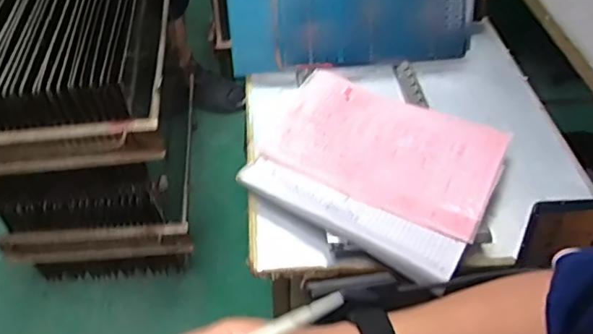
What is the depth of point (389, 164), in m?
0.710
